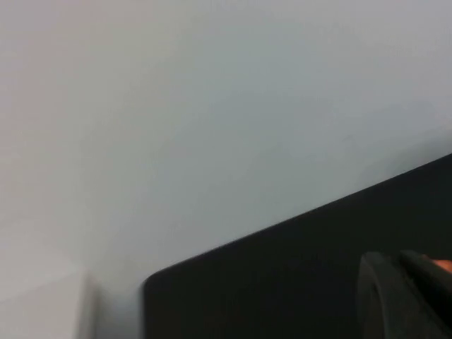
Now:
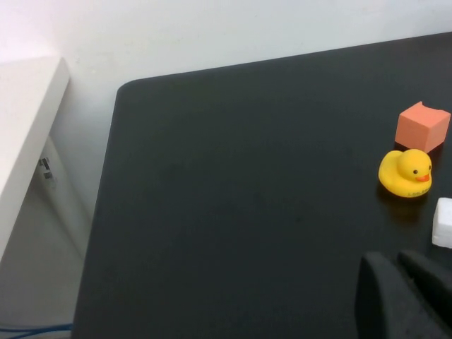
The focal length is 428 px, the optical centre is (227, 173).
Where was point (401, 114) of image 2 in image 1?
hidden
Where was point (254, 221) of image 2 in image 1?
out of view
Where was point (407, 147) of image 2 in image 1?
hidden
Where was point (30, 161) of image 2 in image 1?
out of view
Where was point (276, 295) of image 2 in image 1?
out of view
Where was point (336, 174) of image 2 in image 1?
out of view
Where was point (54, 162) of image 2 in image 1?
out of view
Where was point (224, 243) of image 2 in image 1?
out of view
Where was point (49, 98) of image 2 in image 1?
[81, 317]
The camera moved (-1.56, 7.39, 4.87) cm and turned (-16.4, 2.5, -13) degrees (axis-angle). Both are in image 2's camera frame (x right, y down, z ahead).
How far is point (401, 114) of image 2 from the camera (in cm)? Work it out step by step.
In image 1: hidden, so can't triangulate
Estimated depth ≈ 48.1 cm
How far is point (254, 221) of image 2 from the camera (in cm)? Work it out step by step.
In image 1: out of view, so can't triangulate
Estimated depth ≈ 43.1 cm
